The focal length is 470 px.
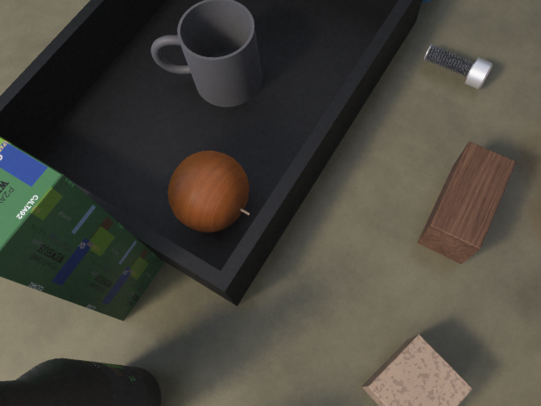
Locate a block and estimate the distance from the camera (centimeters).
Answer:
(467, 203), 42.5 centimeters

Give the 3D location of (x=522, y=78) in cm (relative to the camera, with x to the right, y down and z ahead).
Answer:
(29.1, -14.3, 53.4)

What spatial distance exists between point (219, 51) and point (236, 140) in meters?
0.119

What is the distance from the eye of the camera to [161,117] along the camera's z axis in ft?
1.789

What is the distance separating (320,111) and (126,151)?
0.220m

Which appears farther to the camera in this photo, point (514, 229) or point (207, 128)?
point (207, 128)

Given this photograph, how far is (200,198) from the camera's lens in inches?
16.75

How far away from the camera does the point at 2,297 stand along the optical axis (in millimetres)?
485

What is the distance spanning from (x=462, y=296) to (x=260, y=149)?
10.10 inches

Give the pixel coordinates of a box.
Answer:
(416, 379)

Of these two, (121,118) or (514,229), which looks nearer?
(514,229)

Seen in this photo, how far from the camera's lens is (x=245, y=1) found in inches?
23.58

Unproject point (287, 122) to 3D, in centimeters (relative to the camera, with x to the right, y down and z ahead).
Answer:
(1.9, -9.0, 53.1)

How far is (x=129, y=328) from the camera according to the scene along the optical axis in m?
0.465

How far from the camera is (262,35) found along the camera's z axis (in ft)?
1.896

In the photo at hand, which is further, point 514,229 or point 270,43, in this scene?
point 270,43

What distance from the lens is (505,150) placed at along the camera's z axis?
0.503m

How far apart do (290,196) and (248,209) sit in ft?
0.249

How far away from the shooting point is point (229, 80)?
49.9 centimetres
